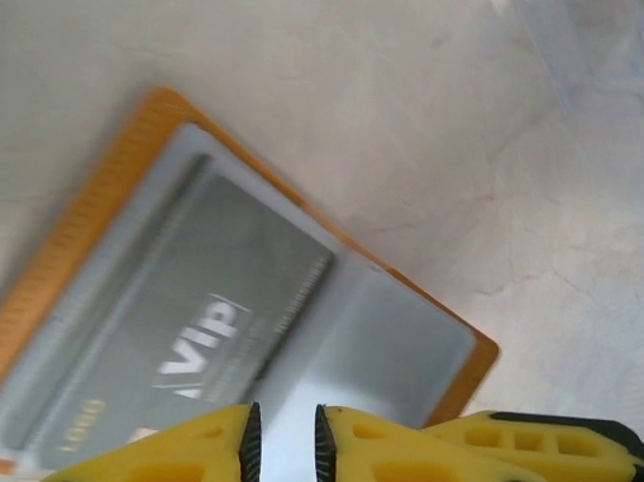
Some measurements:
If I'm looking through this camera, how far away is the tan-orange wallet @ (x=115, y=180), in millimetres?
114 millimetres

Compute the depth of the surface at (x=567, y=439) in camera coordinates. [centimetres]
14.2 centimetres

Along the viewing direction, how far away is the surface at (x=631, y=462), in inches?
5.1 inches

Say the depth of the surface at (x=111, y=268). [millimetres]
117 millimetres

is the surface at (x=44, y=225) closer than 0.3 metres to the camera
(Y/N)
Y

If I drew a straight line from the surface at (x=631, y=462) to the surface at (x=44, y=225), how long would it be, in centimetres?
15.7 centimetres

